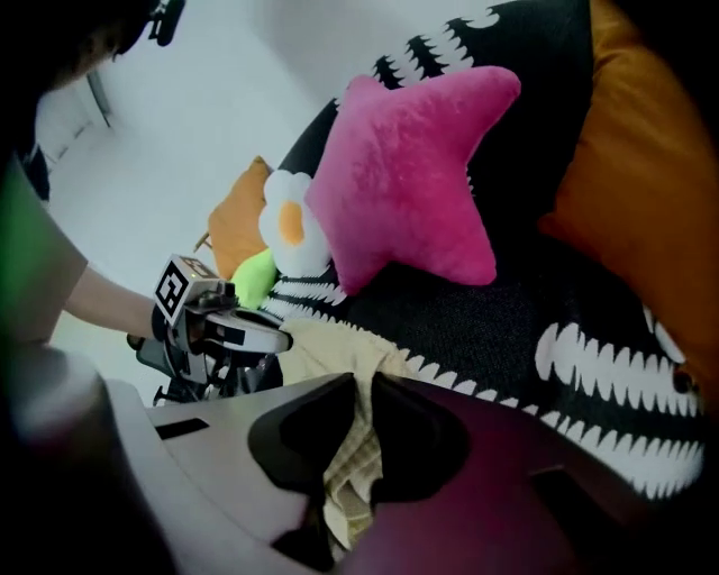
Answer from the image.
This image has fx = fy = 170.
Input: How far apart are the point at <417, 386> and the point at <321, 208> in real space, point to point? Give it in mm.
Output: 236 mm.
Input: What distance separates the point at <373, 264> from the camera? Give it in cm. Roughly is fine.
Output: 24 cm.
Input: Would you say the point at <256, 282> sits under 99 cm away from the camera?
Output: Yes.
